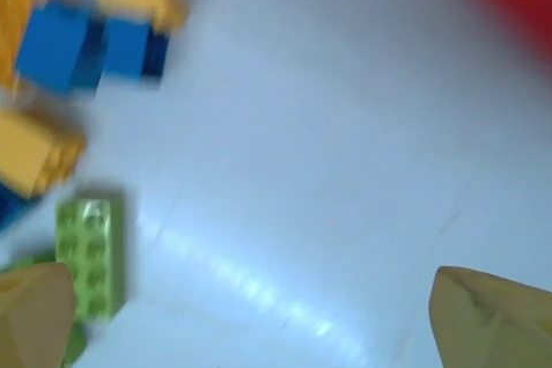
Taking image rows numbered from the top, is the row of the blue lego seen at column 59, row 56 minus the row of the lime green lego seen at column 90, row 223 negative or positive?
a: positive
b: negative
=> b: negative
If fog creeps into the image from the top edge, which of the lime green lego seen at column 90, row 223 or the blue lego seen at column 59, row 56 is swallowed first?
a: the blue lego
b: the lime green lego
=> a: the blue lego
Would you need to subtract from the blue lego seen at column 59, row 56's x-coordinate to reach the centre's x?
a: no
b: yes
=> a: no
